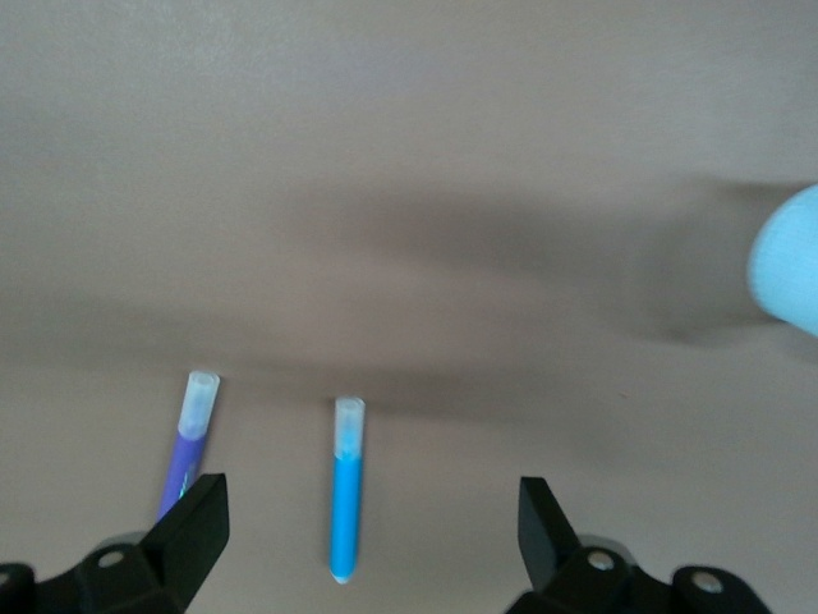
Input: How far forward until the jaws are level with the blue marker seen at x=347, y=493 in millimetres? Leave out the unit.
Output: 122
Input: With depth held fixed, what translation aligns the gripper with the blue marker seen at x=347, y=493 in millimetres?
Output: left: 27, down: 64
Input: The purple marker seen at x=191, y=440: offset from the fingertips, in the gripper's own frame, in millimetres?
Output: left: 109, down: 24, forward: 105
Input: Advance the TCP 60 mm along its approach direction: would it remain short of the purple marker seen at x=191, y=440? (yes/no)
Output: Yes
